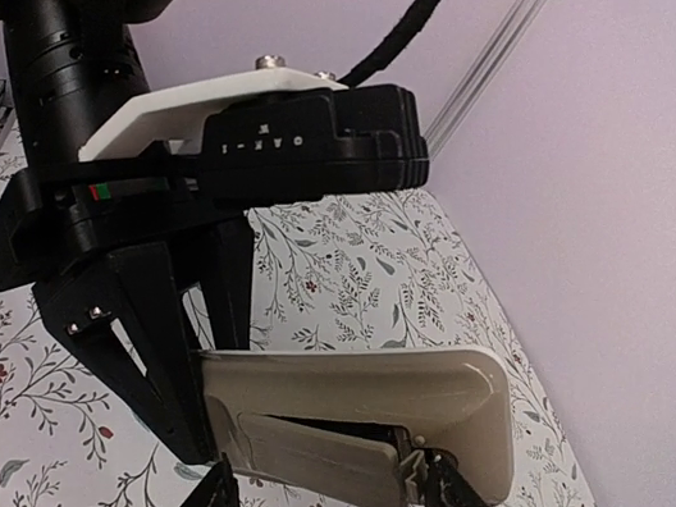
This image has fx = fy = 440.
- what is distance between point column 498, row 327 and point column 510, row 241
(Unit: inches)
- 5.5 in
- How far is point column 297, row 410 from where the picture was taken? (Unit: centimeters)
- 11.6 cm
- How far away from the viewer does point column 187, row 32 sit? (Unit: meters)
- 0.520 m
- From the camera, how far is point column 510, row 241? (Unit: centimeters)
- 65.3 cm
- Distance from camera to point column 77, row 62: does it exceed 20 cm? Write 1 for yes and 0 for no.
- 0
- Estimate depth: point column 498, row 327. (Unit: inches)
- 23.9 in
